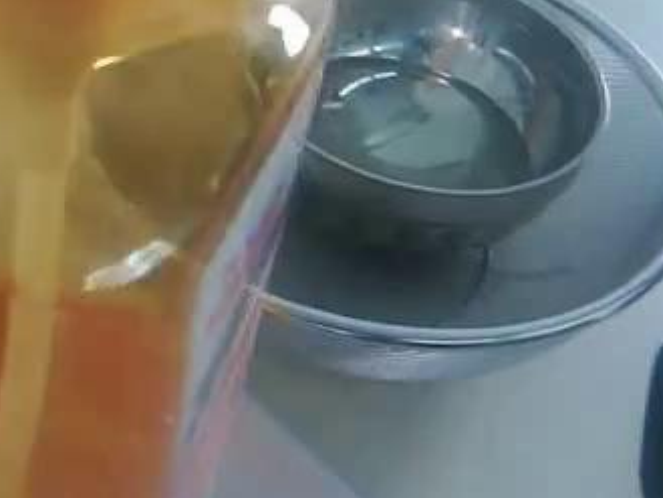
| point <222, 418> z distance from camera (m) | 0.322 |
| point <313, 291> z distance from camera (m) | 0.358 |
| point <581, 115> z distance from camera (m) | 0.375 |
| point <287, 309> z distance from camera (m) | 0.278 |
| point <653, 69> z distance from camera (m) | 0.383 |
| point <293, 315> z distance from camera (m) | 0.278 |
